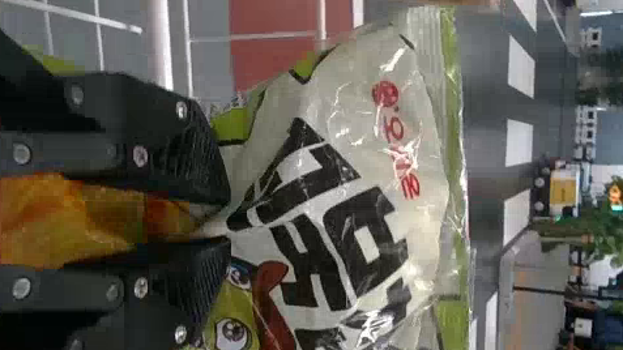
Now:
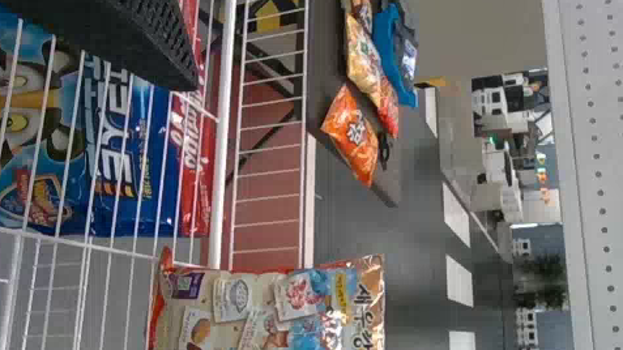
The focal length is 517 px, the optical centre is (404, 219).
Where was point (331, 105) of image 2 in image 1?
out of view
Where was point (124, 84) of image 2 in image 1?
out of view
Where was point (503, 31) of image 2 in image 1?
out of view
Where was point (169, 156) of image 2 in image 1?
out of view
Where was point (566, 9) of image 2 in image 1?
out of view
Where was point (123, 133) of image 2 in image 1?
out of view
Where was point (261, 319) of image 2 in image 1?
out of view
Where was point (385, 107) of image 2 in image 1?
out of view
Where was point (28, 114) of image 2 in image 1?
out of view
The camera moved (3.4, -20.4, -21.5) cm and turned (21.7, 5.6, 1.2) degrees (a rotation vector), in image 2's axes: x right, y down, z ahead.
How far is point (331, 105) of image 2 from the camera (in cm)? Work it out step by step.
In image 1: out of view, so can't triangulate
Depth by eye ≈ 123.3 cm
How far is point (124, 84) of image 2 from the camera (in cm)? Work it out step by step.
In image 1: out of view, so can't triangulate
Depth by eye ≈ 47.6 cm
